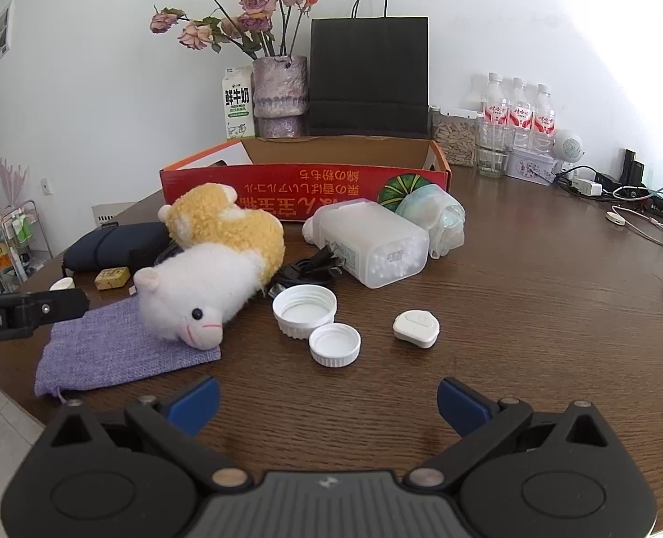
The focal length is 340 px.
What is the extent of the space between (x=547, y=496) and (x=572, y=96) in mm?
914

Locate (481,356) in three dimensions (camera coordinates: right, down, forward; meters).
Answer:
(0.095, 0.054, 0.192)

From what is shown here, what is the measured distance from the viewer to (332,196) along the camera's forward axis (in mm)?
338

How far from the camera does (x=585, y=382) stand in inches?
6.41

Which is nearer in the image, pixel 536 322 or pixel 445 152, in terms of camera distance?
pixel 536 322

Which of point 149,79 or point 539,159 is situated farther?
point 149,79

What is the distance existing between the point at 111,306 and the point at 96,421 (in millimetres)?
215

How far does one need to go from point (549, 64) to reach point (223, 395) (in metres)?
0.911

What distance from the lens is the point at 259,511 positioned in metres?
0.043

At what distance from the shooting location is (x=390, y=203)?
32.6 cm

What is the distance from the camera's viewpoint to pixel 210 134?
0.883 metres

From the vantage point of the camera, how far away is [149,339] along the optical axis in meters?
0.207

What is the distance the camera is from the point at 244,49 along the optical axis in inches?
24.67

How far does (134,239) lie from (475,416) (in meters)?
0.320

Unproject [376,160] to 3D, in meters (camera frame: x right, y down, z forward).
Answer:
(0.073, -0.180, 0.528)

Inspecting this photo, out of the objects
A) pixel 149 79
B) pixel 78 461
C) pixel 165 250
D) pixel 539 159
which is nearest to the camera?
pixel 78 461

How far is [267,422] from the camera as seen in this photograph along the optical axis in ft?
0.514

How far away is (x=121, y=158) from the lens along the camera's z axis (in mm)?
988

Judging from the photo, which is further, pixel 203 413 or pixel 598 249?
pixel 598 249

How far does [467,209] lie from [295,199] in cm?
23.4

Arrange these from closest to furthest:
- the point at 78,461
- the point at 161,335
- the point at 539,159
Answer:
the point at 78,461, the point at 161,335, the point at 539,159

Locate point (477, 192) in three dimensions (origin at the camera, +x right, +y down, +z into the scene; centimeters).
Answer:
(24.0, -13.1, 50.6)

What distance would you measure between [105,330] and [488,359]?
274 mm
